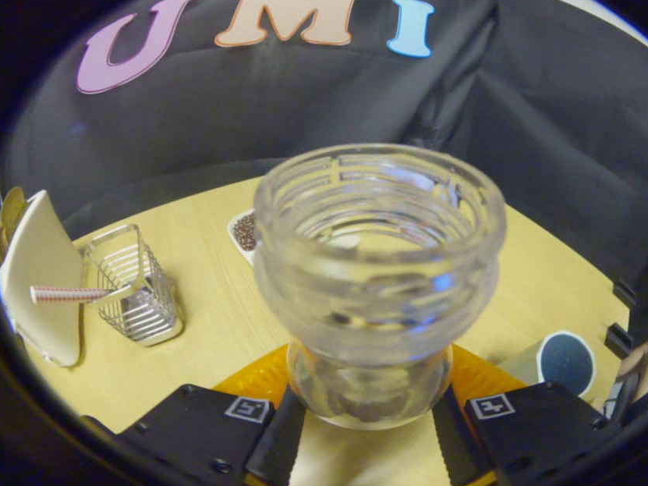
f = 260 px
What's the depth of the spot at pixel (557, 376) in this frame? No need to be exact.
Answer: 120 millimeters
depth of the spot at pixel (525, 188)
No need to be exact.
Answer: 759 millimeters
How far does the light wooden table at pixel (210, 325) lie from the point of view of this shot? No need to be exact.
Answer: 225 millimeters
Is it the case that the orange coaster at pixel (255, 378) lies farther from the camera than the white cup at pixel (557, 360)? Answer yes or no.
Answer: No
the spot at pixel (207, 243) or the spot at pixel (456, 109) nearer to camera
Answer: The spot at pixel (207, 243)
